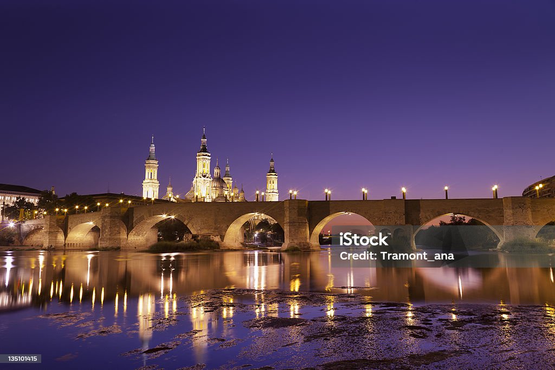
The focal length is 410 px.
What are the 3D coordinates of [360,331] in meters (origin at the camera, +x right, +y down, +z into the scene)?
(1.41, 2.48, 6.86)

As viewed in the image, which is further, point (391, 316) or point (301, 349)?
point (391, 316)

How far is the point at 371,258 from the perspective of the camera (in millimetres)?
29781

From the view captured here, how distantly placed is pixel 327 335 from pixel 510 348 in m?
2.65

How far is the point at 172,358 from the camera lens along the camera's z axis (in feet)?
17.8

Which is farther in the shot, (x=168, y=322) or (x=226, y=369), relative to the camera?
(x=168, y=322)

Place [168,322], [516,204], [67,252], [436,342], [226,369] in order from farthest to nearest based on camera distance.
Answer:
1. [67,252]
2. [516,204]
3. [168,322]
4. [436,342]
5. [226,369]

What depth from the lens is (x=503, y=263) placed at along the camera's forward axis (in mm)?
22984

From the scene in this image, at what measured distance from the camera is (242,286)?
44.2 feet

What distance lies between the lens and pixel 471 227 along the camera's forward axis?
63.7 m

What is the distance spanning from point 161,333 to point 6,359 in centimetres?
217

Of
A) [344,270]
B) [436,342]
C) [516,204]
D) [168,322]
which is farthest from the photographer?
[516,204]

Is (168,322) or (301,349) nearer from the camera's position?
(301,349)

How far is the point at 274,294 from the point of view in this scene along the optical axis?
37.7 feet

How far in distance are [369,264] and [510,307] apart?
14472 mm

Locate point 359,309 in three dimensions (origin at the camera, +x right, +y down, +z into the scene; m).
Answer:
(1.82, 2.77, 9.02)

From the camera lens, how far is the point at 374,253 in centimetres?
3397

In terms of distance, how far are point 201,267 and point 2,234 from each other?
6843 cm

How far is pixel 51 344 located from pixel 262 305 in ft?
15.0

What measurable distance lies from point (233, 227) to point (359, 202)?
607 inches

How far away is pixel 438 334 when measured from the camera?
658 cm

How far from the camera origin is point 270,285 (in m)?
13.6

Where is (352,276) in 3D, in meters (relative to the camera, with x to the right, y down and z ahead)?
(3.05, 3.72, 16.50)
